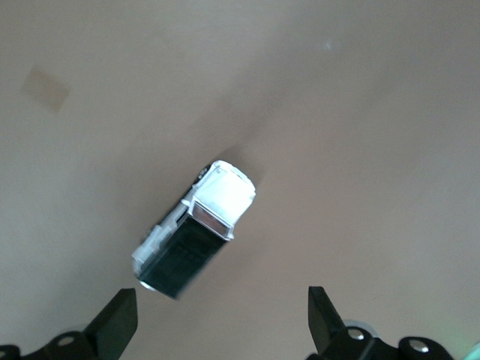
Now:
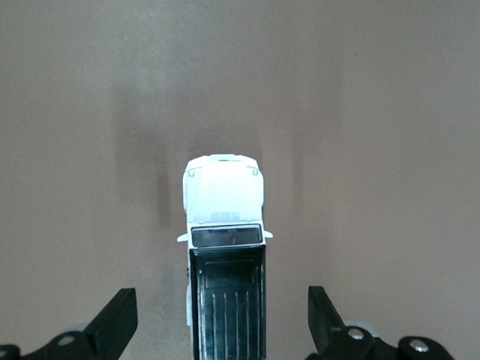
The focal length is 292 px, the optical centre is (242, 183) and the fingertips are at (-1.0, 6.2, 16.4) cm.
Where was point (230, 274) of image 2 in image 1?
[198, 243]
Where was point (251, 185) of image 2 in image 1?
[243, 202]
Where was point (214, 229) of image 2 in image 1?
[205, 211]
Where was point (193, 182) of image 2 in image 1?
[216, 177]
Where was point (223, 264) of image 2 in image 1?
[198, 235]
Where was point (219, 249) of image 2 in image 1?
[203, 225]
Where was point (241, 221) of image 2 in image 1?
[222, 217]
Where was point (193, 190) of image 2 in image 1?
[211, 181]
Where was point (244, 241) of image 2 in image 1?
[217, 230]
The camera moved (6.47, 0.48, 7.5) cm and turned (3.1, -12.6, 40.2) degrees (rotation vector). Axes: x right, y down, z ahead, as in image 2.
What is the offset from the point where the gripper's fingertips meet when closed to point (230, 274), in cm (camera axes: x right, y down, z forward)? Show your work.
Same point in image 1: (198, 243)
Lens distortion: small
Without the rotation = (198, 243) rotated by (-3.1, 12.6, -40.2) degrees = (313, 252)
Parallax in x = 313 - 230 = 83 px
Pixels from centre = 313 - 242 = 71 px
Depth = (focal length · move right - pixels from centre · move ahead) / parallax = (292 · 6.47 - 71 · 7.5) / 83 = (1889.24 - 532.5) / 83 = 1356.74 / 83 = 16.3 cm
Right of the camera = (x - centre x) · depth / focal length = (230 - 242) · 16.3 / 292 = -0.7 cm
Down from the camera = (y - centre y) · depth / focal length = (274 - 183) · 16.3 / 292 = 5.1 cm
From the fingertips = (right, down, depth) - fingertips = (-0.7, 5.1, 16.3) - (-1.0, 6.2, 16.4) = (0.3, -1.1, -0.1) cm
Would the fingertips close on that exact spot? maybe
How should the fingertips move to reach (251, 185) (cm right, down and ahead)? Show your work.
Same point in image 1: (243, 202)
Lens distortion: small
Without the rotation = (243, 202) rotated by (-3.1, 12.6, -40.2) degrees = (321, 190)
Parallax in x = 321 - 251 = 70 px
Pixels from centre = 321 - 242 = 79 px
Depth = (focal length · move right - pixels from centre · move ahead) / parallax = (292 · 6.47 - 79 · 7.5) / 70 = (1889.24 - 592.5) / 70 = 1296.74 / 70 = 18.5 cm
Right of the camera = (x - centre x) · depth / focal length = (251 - 242) · 18.5 / 292 = 0.6 cm
Down from the camera = (y - centre y) · depth / focal length = (185 - 183) · 18.5 / 292 = 0.1 cm
From the fingertips = (right, down, depth) - fingertips = (0.6, 0.1, 18.5) - (-1.0, 6.2, 16.4) = (1.6, -6.1, 2.1) cm
Would the fingertips close on that exact spot? no
